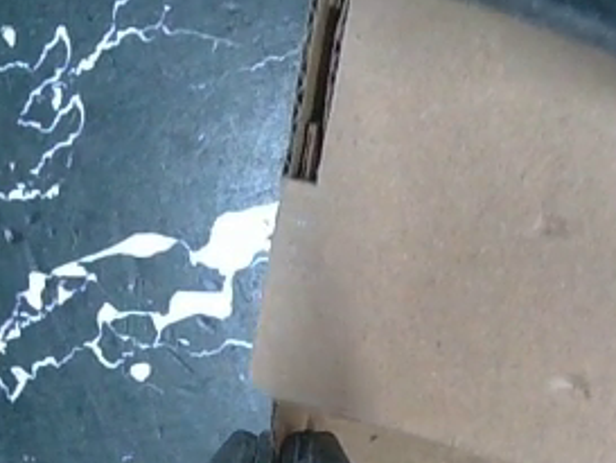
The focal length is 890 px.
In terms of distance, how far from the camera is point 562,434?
0.117m

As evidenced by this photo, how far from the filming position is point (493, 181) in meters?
0.112

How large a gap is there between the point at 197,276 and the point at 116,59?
4.5 centimetres

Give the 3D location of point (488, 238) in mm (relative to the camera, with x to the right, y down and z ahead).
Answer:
(23, 1, 114)

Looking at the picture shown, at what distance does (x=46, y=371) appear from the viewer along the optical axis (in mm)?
193

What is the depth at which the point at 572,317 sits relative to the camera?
11.3cm

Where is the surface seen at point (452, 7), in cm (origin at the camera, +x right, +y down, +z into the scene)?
(1.7, -2.6, 11.0)

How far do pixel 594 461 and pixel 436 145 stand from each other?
4.7 centimetres

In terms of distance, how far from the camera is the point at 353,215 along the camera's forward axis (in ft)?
0.386

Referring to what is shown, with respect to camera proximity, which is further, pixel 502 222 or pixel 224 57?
pixel 224 57

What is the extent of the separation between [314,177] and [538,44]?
3.2cm

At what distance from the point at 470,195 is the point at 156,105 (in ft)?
0.274

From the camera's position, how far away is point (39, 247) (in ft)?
0.618

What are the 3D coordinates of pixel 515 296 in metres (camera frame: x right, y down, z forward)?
(0.027, 0.009, 0.114)

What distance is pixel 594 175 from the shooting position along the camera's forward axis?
0.109 meters

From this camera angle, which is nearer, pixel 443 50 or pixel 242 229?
pixel 443 50

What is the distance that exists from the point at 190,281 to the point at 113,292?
0.018m

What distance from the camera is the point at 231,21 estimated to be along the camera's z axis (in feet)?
0.562

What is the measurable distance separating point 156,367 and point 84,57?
6.3 cm

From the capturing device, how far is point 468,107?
0.112m
